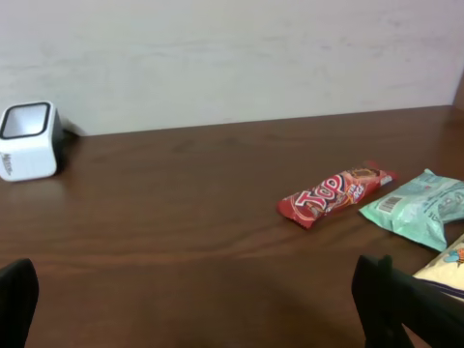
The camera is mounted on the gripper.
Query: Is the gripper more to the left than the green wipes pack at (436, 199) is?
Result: Yes
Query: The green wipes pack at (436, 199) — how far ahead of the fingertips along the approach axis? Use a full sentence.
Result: Along the tool axis, the green wipes pack at (436, 199) sits beyond the tool tip by 214 mm.
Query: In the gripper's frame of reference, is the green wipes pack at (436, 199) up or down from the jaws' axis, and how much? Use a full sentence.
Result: In the gripper's own frame, the vertical correction needed to align with the green wipes pack at (436, 199) is 89 mm down.
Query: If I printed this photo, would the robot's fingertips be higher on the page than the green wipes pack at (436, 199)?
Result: No.
